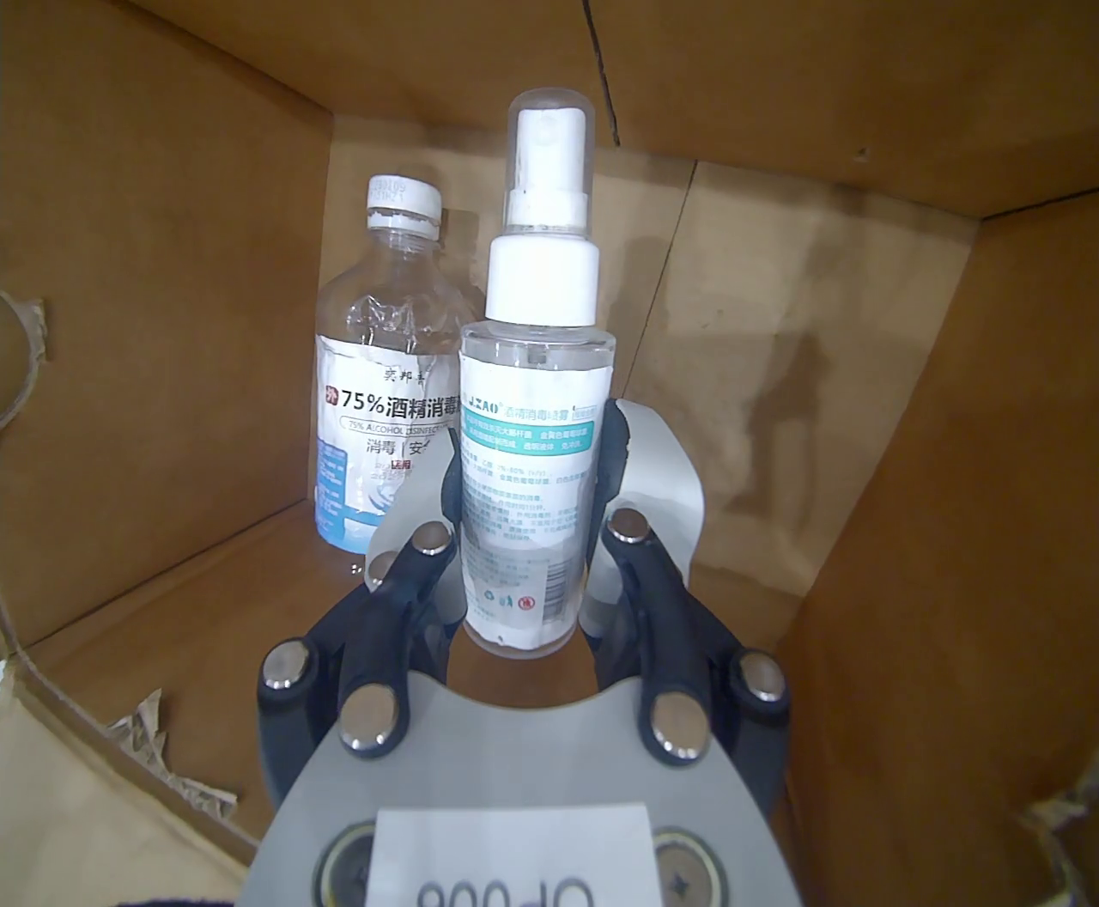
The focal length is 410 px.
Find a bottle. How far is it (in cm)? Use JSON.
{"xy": [536, 367], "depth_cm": 8.6}
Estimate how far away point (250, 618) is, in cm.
17.5
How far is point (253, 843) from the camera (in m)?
0.109
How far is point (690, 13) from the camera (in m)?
0.080
